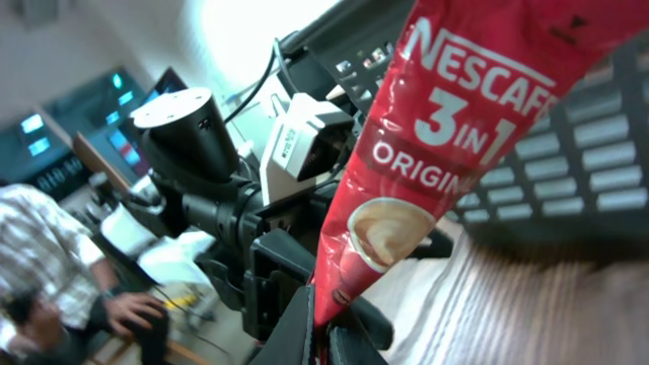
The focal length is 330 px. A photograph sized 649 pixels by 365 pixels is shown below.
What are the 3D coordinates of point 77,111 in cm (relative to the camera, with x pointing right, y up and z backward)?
(-227.3, 65.5, -303.5)

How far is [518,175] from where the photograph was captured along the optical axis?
26.2cm

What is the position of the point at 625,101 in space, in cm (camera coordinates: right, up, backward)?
(18.1, 4.7, -19.5)

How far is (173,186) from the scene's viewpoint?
0.840 ft

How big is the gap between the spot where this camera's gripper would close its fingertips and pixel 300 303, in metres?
0.017

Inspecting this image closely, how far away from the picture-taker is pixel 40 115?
2886 mm

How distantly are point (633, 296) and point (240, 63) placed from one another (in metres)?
3.118

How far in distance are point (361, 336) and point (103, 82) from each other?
386.3 cm

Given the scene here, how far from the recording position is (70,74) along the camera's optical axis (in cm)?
301.2

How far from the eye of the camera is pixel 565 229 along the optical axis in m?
0.283

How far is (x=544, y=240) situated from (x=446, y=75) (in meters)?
0.320

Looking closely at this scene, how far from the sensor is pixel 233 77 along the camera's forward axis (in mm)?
3054

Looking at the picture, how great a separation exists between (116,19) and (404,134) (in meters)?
3.891

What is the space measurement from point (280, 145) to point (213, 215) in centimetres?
9.1

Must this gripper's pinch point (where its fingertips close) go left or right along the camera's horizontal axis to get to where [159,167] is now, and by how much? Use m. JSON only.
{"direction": "left", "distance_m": 0.121}

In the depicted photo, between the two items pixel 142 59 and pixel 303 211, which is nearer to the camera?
pixel 303 211

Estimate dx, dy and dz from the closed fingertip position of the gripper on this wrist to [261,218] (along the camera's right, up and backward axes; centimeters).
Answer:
(-3.7, 1.2, -11.0)

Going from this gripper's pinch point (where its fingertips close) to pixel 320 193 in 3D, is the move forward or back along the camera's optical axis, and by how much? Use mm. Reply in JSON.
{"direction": "forward", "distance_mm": 142}

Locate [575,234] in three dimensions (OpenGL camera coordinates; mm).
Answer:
(222, -47, -284)

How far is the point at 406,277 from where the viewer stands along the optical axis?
1.238 ft

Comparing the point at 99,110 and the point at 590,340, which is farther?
the point at 99,110

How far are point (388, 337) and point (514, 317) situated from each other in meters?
0.180

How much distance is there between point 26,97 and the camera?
9.324 ft

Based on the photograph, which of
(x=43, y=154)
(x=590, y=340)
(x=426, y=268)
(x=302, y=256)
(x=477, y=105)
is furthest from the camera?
(x=43, y=154)

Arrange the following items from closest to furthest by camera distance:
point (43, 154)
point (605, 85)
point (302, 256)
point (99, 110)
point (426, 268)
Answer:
point (302, 256)
point (605, 85)
point (426, 268)
point (43, 154)
point (99, 110)

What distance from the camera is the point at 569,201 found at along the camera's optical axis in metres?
0.259

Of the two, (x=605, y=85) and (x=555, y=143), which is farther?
(x=555, y=143)
